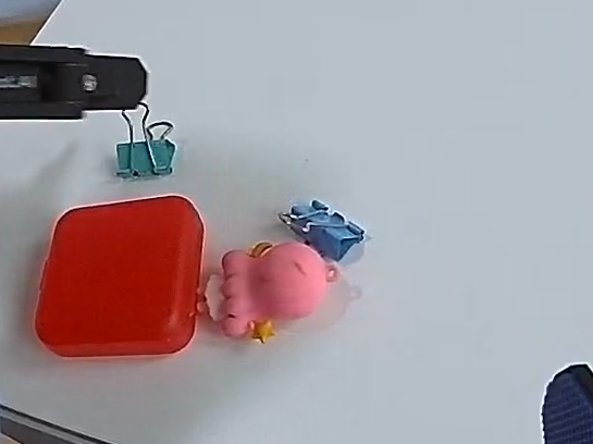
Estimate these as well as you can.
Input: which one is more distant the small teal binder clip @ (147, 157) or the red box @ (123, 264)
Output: small teal binder clip
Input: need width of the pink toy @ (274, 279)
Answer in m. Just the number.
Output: 0.037
